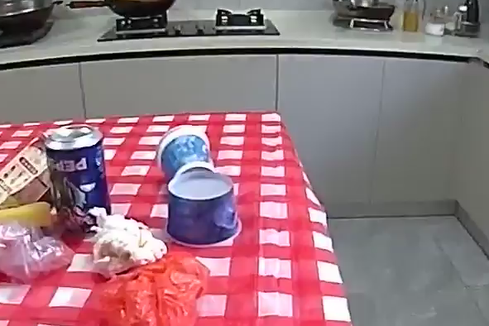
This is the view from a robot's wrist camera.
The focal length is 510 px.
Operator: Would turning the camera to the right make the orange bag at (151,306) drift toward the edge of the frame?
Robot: yes
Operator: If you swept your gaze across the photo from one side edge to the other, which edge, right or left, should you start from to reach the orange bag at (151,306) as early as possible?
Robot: left
